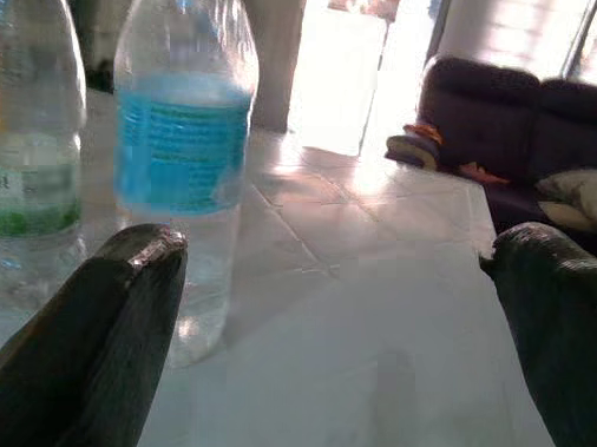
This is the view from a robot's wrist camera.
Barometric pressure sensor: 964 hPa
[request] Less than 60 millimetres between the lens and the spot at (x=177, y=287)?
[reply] nope
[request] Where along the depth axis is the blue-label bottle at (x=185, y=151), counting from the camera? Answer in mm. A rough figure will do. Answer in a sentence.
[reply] The z-distance from the camera to the blue-label bottle at (x=185, y=151) is 188 millimetres.
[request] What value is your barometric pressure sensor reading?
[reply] My barometric pressure sensor reads 964 hPa.
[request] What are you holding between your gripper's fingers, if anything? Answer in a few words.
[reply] Nothing at all
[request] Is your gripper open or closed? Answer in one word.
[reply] Open
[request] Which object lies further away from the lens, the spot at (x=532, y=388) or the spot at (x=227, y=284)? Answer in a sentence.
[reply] Of the spot at (x=532, y=388) and the spot at (x=227, y=284), the one farther from the camera is the spot at (x=227, y=284).
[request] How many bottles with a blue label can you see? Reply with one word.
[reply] One
